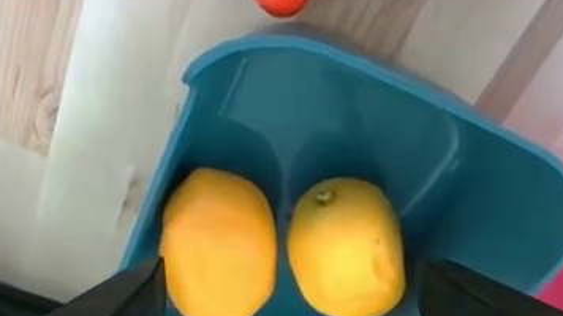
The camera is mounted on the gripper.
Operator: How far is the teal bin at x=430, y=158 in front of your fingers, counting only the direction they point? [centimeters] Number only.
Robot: 14.2
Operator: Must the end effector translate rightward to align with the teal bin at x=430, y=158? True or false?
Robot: True
